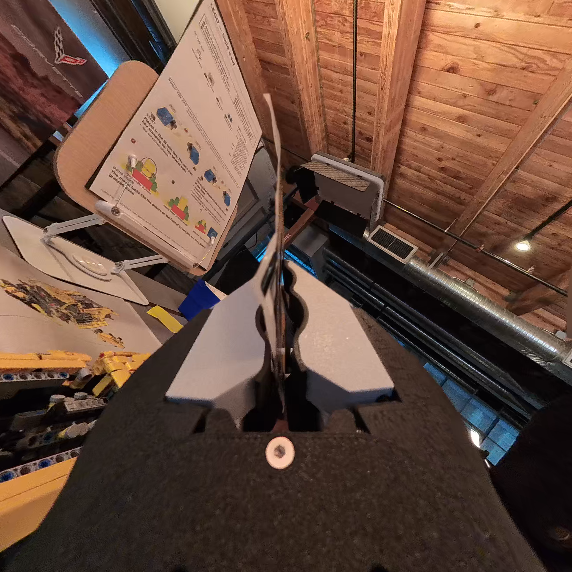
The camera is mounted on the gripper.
<question>Check: the stand at x=89, y=143 nearer than 0.21 metres to camera? Write 1 for yes and 0 for no.</question>
<answer>0</answer>
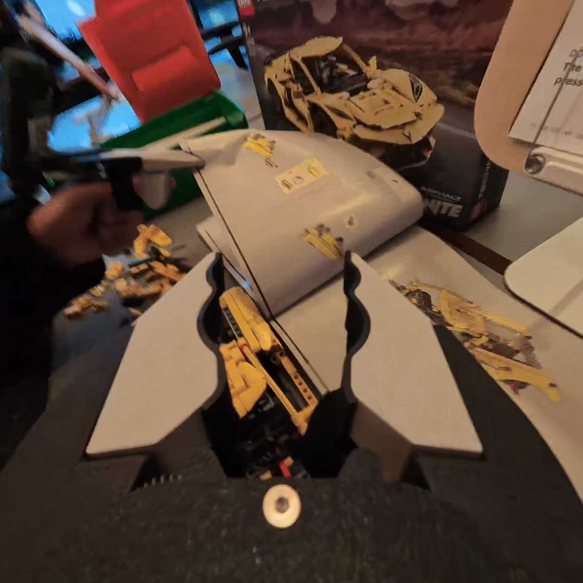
<question>Check: pixel x=408, y=60 nearer than 0.4 metres to camera? Write 1 for yes and 0 for no.</question>
<answer>1</answer>
